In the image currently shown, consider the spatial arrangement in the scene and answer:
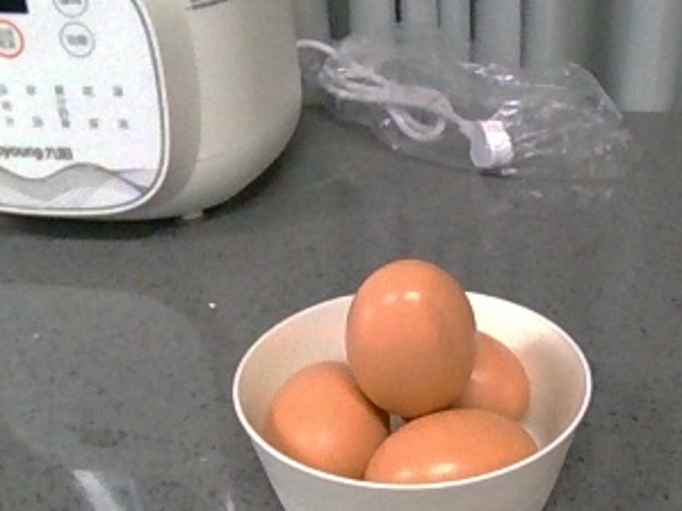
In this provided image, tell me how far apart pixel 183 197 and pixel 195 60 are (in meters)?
0.07

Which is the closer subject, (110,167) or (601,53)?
(110,167)

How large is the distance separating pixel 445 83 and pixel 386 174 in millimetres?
80

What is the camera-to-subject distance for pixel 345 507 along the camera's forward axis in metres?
0.27

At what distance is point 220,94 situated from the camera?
506 millimetres

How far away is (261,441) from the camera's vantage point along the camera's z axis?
0.28m

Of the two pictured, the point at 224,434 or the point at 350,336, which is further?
the point at 224,434

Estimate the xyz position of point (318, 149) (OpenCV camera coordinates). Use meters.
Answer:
(-0.015, -0.075, 0.667)

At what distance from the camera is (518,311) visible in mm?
337

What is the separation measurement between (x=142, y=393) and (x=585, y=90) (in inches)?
14.38

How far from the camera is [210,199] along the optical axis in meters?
0.54

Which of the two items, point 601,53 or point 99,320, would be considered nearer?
point 99,320

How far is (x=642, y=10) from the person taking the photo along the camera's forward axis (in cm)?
69.9

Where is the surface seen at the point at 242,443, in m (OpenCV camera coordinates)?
(-0.037, 0.073, 0.350)

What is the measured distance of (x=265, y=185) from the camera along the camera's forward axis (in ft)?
1.98

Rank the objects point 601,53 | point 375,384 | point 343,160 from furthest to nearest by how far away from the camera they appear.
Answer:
point 601,53
point 343,160
point 375,384

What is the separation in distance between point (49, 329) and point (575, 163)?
34.1 centimetres

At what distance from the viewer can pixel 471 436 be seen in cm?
27.4

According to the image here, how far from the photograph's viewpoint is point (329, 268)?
48.8 centimetres

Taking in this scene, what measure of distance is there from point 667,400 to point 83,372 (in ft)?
0.82

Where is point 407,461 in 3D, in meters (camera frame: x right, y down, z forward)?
(0.020, 0.063, 0.271)

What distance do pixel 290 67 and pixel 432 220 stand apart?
13.8 centimetres

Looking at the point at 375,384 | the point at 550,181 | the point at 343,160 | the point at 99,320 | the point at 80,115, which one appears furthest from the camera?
the point at 343,160
